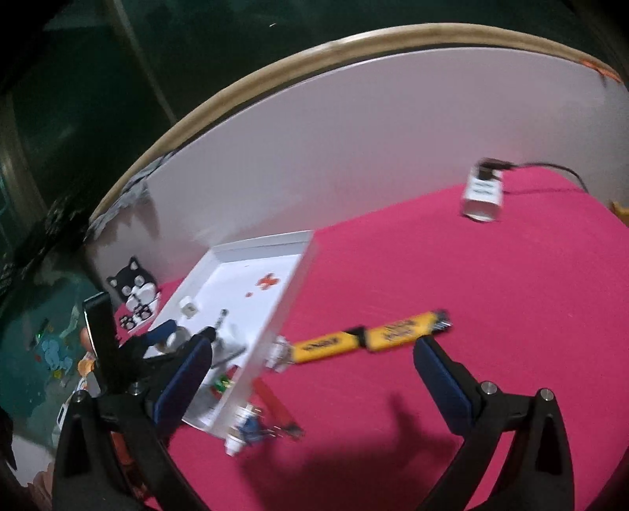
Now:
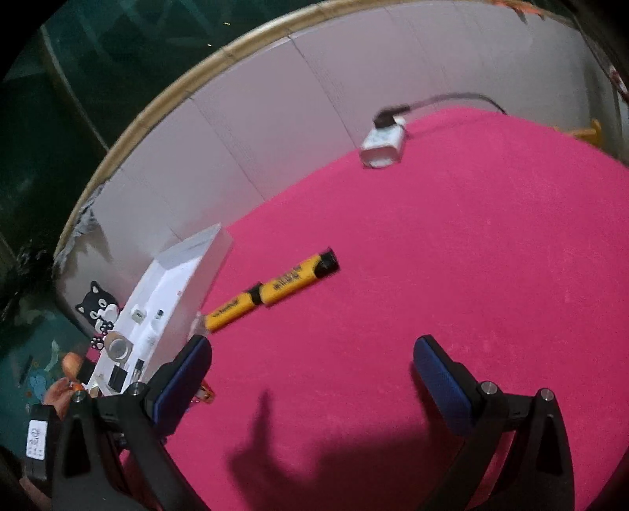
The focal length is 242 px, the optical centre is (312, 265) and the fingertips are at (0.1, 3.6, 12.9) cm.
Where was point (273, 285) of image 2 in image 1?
[383, 334]
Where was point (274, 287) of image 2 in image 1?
[384, 336]
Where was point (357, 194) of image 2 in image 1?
[459, 247]
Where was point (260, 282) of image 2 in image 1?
[366, 326]
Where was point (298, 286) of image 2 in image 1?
[409, 340]
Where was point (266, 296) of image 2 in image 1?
[374, 344]
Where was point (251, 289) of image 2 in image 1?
[355, 330]
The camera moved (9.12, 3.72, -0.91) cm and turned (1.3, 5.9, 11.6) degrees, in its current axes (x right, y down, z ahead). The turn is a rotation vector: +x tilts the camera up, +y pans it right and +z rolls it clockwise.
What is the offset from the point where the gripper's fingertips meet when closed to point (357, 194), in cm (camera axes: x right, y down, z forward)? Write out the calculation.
In image 1: (459, 247)
Lens distortion: too large to triangulate
Estimated depth: about 28.1 cm
Right of the camera: about 5.5 cm
Down from the camera: about -8.6 cm
Offset = (right, down, depth) - fingertips = (5.5, -8.6, 28.1) - (0.1, 3.6, 12.9) = (5.4, -12.2, 15.2) cm
Between the fingers? no
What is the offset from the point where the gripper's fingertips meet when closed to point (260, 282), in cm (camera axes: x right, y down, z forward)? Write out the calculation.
In image 1: (366, 326)
Lens distortion: small
With the camera's turn undone = (366, 326) rotated by (-1.3, -5.9, -11.6) degrees = (352, 321)
Parallax in x = 352 - 260 = 92 px
Pixels from centre = 352 - 312 = 40 px
Depth = (focal length * move right - pixels from centre * move ahead) / parallax = (242 * 9.12 - 40 * (-0.91)) / 92 = (2207.04 - (-36.4)) / 92 = 2243.44 / 92 = 24.4 cm
Right of the camera = (x - centre x) * depth / focal length = (260 - 312) * 24.4 / 242 = -5.2 cm
Down from the camera = (y - centre y) * depth / focal length = (282 - 265) * 24.4 / 242 = 1.7 cm
Offset = (right, down, depth) - fingertips = (-5.2, 1.7, 24.4) - (0.1, 3.6, 12.9) = (-5.3, -1.9, 11.5) cm
Between the fingers? no
